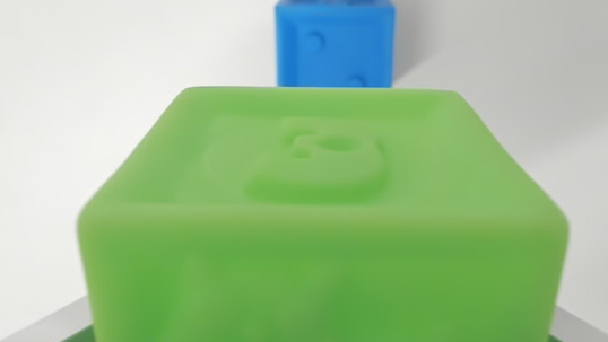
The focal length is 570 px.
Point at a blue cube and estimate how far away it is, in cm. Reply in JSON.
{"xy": [335, 38], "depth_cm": 26.0}
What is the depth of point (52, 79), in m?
0.317
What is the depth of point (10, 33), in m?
0.310
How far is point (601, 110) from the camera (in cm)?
32.0
